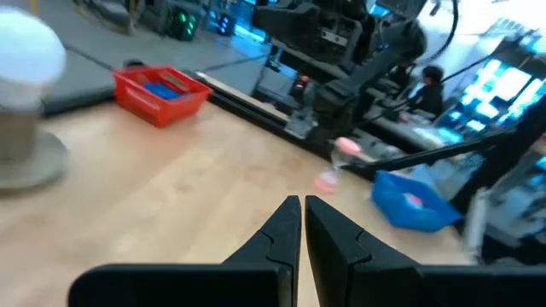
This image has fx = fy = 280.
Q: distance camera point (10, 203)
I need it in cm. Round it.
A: 25 cm, roughly.
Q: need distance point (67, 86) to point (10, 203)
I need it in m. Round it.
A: About 2.24 m apart.
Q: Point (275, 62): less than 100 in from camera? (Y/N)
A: Y
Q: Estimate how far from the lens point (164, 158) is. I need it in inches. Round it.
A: Somewhere near 16 in.
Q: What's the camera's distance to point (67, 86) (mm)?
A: Looks like 2006 mm.
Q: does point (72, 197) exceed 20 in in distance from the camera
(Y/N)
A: N
